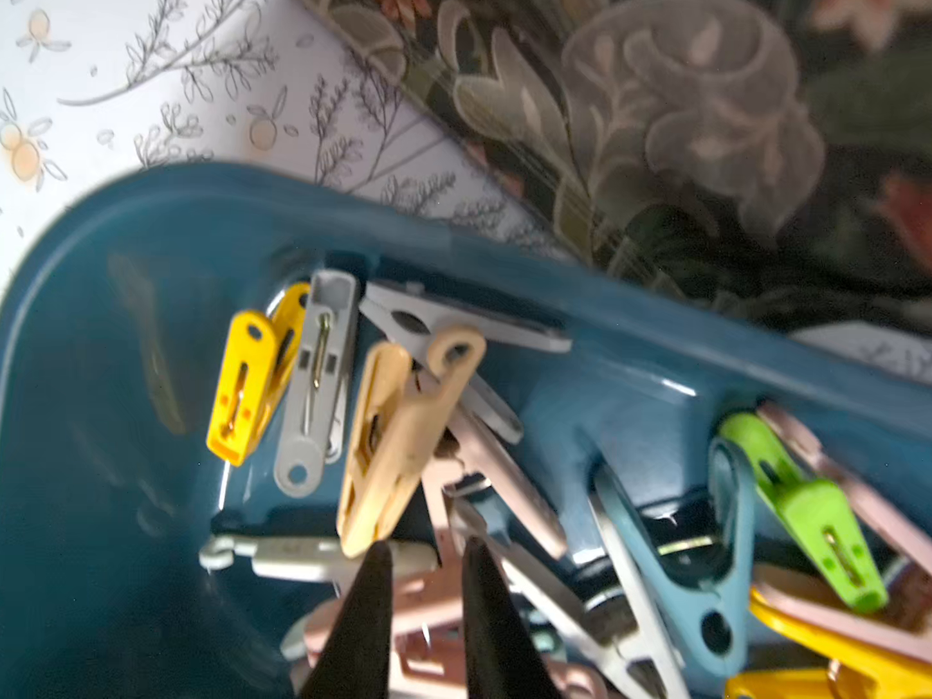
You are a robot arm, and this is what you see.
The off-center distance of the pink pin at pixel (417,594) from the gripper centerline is 2 millimeters left.
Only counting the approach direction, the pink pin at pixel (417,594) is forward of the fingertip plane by 10 millimeters.
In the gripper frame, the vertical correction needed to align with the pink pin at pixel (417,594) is 26 millimeters down.
